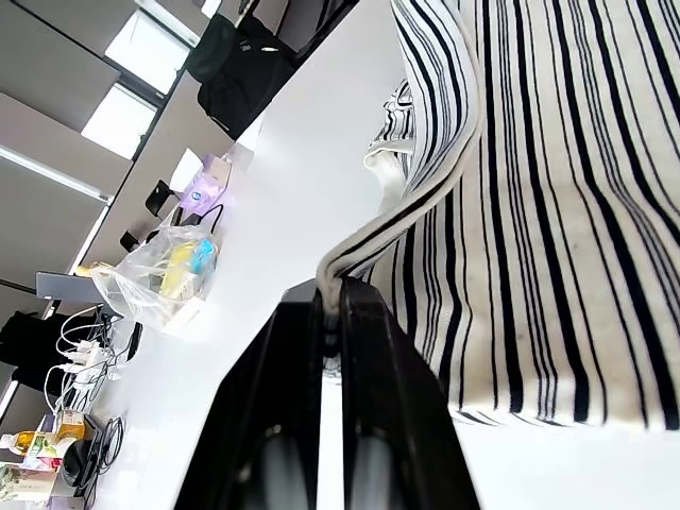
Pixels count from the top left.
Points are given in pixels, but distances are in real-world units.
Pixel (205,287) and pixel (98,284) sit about 15.0 centimetres from each other.
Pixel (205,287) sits 56.0 centimetres from the camera.
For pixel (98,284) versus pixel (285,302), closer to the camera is pixel (285,302).
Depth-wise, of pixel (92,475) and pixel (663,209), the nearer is pixel (663,209).
